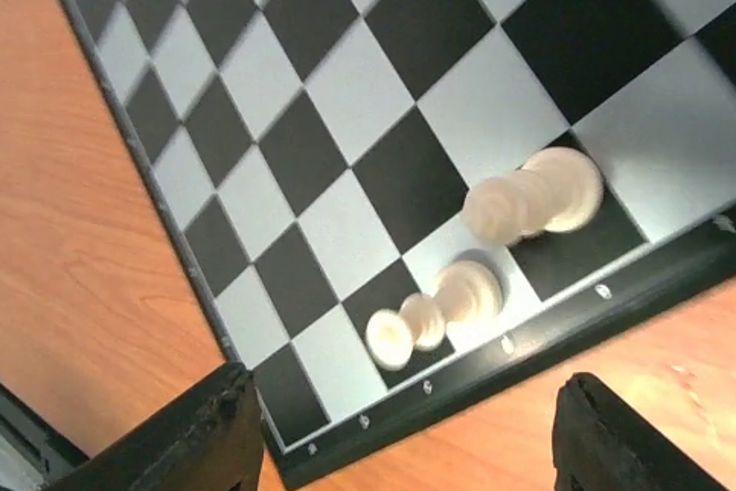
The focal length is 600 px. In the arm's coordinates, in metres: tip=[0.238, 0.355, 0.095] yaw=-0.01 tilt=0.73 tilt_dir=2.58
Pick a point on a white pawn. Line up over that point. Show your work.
White pawn: at (552, 194)
Where the gripper would land: (571, 297)
Offset right in the picture ≈ 0.005 m (as if seen from straight overhead; perspective puts the point's pixel left of the landing spot)
Offset up in the picture ≈ 0.028 m
Picture right, in the arm's axes = (cos(yaw), sin(yaw)) = (cos(-0.01), sin(-0.01)) = (1.000, -0.010)
Picture up, in the arm's axes = (-sin(yaw), cos(yaw)) = (0.010, 1.000)
Move = offset right × picture right + offset up × picture up = 0.005 × (1.000, -0.010) + 0.028 × (0.010, 1.000) = (0.005, 0.028) m
Goal = tip + move = (0.238, 0.355) + (0.005, 0.028) = (0.243, 0.383) m
Length of the move = √(0.005² + 0.028²) = 0.028 m
Lined up before moving (within 0.02 m)? 0.028 ≥ 0.02, so no
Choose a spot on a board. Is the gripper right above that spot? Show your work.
Board: at (339, 25)
Where the gripper would land: (571, 297)
Offset right in the picture ≈ -0.074 m
Offset up in the picture ≈ 0.071 m
Picture right, in the arm's axes = (cos(yaw), sin(yaw)) = (cos(-0.01), sin(-0.01)) = (1.000, -0.010)
Picture up, in the arm's axes = (-sin(yaw), cos(yaw)) = (0.010, 1.000)
Move = offset right × picture right + offset up × picture up = -0.074 × (1.000, -0.010) + 0.071 × (0.010, 1.000) = (-0.073, 0.072) m
Goal = tip + move = (0.238, 0.355) + (-0.073, 0.072) = (0.165, 0.427) m
Length of the move = √((-0.073)² + 0.072²) = 0.103 m
Lined up (within 0.02 m)? 0.103 ≥ 0.02, so no
